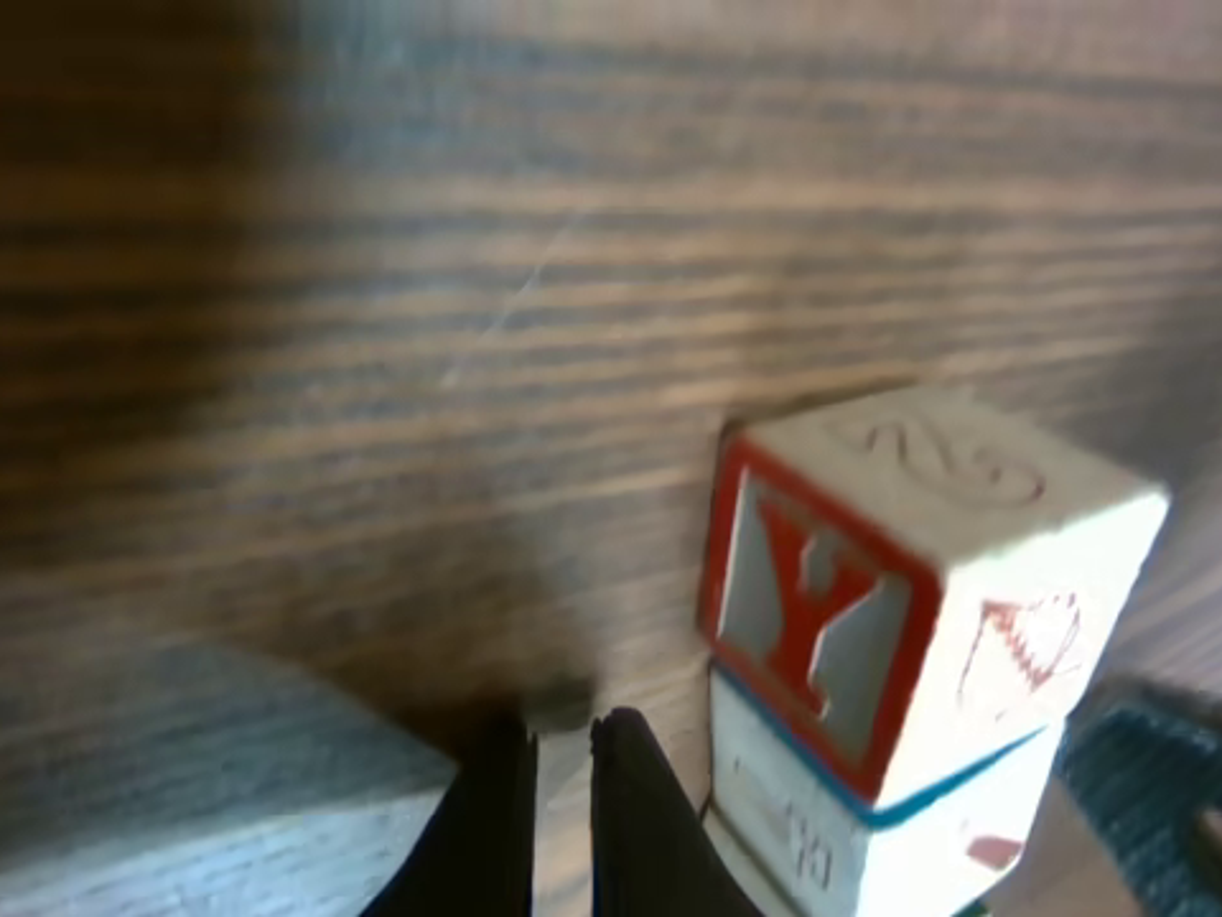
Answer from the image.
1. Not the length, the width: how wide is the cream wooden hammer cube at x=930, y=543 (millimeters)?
That'd be about 42 mm.
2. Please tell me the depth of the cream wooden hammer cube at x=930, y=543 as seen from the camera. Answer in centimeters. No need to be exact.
I'd estimate 7 cm.
